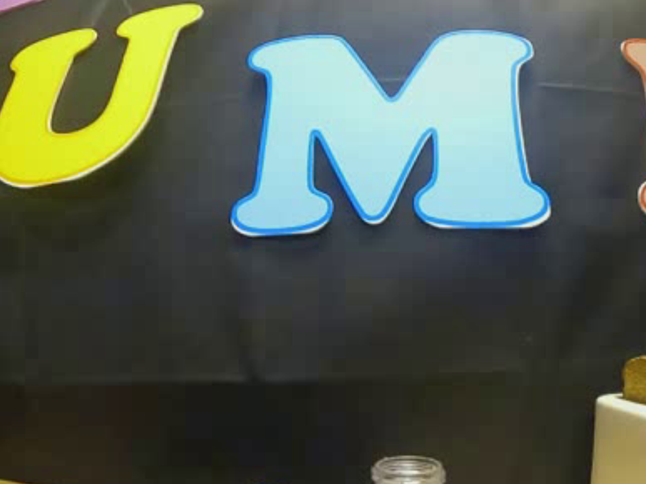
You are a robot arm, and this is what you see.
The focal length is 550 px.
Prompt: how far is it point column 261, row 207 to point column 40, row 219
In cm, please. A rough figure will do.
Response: Just about 31 centimeters.

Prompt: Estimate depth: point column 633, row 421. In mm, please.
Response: Looks like 381 millimeters.

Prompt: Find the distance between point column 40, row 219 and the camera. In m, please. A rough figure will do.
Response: About 0.64 meters from the camera.

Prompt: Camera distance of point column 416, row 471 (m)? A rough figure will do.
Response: Depth: 0.16 meters.

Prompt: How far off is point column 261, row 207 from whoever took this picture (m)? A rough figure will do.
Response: Point column 261, row 207 sits about 0.58 meters away.

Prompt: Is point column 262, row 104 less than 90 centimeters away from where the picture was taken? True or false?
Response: true

